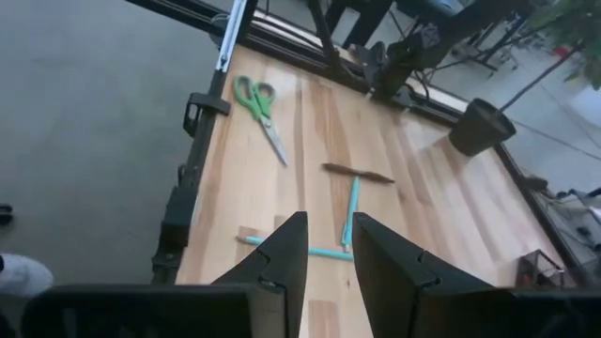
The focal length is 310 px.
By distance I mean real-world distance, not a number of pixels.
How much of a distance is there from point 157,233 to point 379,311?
1.23 meters

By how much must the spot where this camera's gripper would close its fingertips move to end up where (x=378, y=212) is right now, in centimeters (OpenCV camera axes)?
(11.1, 4.7, 37.0)

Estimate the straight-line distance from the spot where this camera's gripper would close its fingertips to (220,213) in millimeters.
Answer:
276

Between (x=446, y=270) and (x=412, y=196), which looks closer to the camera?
(x=446, y=270)

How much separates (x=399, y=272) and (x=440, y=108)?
82.6cm

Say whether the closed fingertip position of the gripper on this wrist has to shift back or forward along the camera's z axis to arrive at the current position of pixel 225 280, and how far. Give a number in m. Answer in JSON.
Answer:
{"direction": "back", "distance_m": 0.048}

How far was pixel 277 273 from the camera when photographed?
0.207 ft

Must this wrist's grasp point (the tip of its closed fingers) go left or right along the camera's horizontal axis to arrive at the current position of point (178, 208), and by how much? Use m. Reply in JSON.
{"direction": "left", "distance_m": 0.125}

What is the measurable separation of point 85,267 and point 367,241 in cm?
119.6

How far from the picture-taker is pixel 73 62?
1.49m

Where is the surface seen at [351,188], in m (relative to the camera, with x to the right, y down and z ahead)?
(0.079, 0.028, 0.485)

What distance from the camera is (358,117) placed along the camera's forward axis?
630mm

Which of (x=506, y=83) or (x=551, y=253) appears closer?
(x=551, y=253)

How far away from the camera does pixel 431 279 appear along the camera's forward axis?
2.41 inches

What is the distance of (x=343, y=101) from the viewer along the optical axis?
645 mm

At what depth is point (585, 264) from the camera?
62.9 cm

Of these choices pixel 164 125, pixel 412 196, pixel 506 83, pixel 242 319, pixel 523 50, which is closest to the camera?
pixel 242 319

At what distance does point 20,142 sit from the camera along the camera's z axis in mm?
1153

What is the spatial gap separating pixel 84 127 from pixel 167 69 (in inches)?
24.47

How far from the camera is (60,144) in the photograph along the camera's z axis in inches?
47.74

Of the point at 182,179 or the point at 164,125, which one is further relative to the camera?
the point at 164,125

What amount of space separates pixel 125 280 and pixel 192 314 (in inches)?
46.75

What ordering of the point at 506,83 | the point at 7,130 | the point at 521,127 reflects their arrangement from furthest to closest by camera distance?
1. the point at 506,83
2. the point at 521,127
3. the point at 7,130

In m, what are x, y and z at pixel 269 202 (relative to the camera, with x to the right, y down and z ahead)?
(-0.043, 0.042, 0.401)

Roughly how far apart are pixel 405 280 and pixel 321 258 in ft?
1.08

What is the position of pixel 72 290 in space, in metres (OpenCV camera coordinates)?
(-0.027, 0.014, 0.035)

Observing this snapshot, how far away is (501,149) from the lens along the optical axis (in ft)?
2.67
